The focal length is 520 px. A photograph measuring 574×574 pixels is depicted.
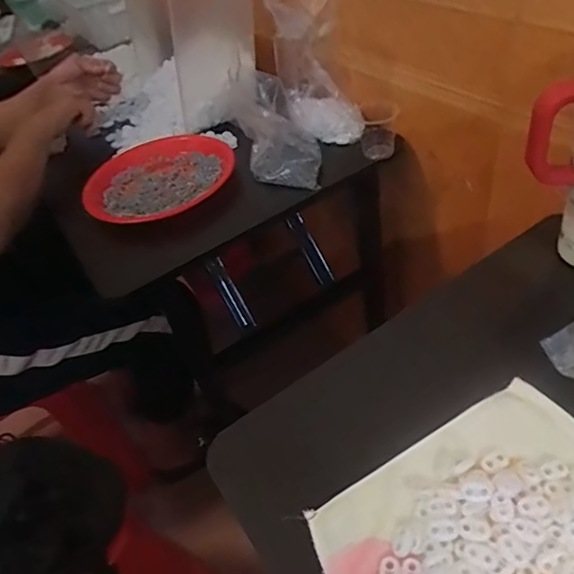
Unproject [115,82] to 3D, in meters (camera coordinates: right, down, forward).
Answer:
(-0.363, -0.434, 1.105)

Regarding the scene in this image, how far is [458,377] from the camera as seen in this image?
1.980 feet

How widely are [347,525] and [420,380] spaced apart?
0.749 ft

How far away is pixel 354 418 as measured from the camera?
0.57 meters

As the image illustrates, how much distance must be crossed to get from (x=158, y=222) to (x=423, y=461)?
513mm

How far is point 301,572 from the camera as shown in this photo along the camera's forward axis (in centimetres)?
109.1

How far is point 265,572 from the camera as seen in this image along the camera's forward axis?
110.5 centimetres

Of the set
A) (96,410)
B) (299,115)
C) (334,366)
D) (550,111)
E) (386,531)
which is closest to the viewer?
(386,531)

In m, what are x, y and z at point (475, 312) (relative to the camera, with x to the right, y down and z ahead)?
(0.211, 0.029, 0.582)

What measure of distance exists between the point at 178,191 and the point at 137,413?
637mm

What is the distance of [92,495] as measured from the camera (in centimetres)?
76.3

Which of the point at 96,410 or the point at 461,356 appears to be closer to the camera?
the point at 461,356

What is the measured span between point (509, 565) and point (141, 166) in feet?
2.63

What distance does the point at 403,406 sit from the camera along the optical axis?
59.1 centimetres

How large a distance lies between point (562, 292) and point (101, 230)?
623 millimetres

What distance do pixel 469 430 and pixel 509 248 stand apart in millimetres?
236

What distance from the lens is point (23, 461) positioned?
80.1 centimetres

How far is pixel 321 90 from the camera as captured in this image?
0.88 metres

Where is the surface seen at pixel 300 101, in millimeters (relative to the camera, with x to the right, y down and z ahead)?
(23, -305, 857)

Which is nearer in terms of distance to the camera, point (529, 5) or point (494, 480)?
point (494, 480)

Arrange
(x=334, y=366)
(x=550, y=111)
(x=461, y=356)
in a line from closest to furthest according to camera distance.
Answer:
(x=550, y=111)
(x=334, y=366)
(x=461, y=356)

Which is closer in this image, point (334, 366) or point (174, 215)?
point (334, 366)

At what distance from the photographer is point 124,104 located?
1145 millimetres
